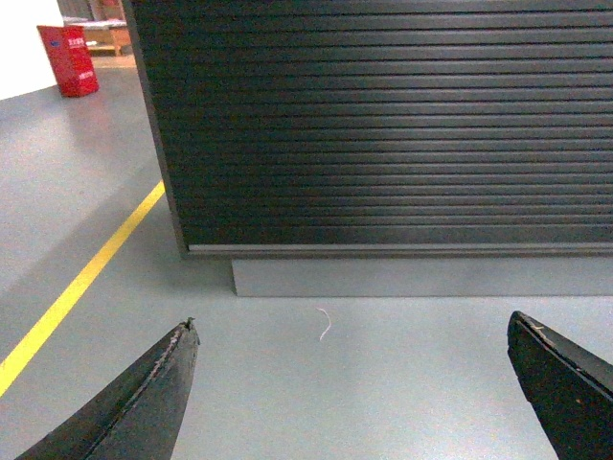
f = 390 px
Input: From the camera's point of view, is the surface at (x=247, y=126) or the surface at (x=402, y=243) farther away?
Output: The surface at (x=402, y=243)
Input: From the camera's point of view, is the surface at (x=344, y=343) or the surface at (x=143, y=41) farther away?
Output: The surface at (x=344, y=343)
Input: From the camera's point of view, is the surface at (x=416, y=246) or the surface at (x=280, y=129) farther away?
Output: The surface at (x=416, y=246)
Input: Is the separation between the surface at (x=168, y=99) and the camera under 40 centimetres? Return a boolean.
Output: False
